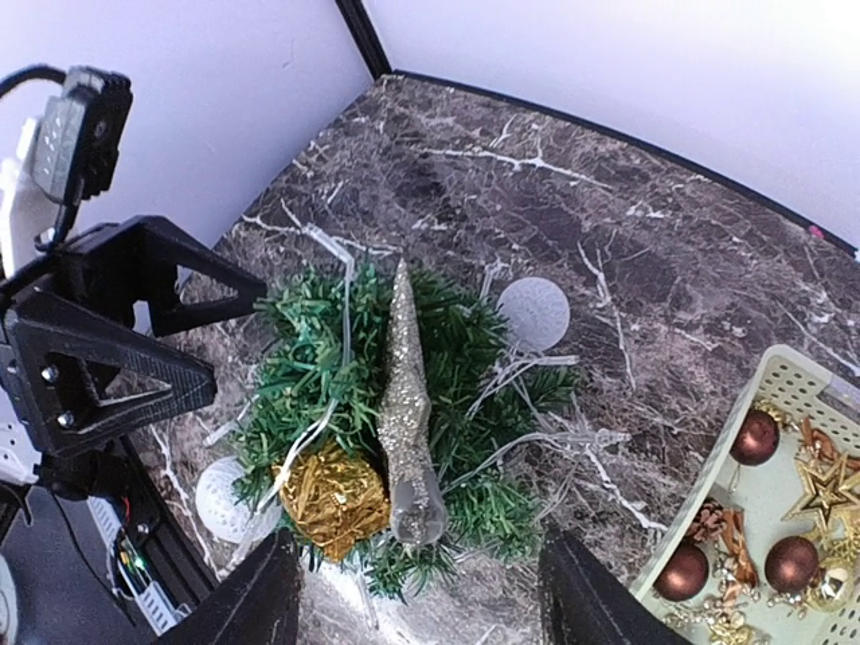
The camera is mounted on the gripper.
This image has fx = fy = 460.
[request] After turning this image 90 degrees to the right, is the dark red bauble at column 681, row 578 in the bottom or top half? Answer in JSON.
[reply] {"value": "bottom"}
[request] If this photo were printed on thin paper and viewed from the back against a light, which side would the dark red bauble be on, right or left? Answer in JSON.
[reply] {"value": "left"}
